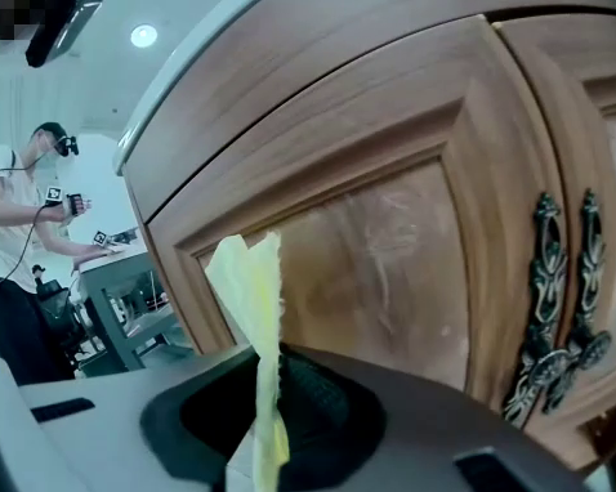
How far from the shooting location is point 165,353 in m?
0.91

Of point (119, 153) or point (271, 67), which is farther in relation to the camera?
point (119, 153)

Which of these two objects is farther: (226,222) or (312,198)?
(226,222)

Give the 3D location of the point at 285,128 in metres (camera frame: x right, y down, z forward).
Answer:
(-0.009, -0.056, 0.085)

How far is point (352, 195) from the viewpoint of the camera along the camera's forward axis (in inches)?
3.50

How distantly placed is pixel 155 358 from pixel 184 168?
52.55 inches

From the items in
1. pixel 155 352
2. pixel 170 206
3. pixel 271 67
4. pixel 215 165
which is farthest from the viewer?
pixel 155 352

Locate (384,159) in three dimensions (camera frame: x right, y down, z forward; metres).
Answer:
(0.033, -0.036, 0.077)

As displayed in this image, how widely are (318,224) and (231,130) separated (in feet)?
0.23

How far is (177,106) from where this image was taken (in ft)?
0.33

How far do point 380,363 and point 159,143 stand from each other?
221 mm

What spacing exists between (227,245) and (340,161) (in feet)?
0.22

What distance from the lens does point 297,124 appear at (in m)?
0.08

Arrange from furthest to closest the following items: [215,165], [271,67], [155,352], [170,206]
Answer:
[155,352] > [170,206] > [215,165] > [271,67]

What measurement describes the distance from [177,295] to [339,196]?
0.557ft

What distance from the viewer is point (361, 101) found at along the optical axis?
71mm

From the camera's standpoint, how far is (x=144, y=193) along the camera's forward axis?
13.6 cm

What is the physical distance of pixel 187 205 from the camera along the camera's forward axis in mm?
122

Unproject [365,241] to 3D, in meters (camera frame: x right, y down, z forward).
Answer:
(0.027, -0.002, 0.094)

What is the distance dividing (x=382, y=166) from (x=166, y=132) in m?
0.15

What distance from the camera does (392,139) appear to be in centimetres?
7.3

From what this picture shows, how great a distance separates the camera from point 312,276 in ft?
0.36

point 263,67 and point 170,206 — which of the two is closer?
point 263,67
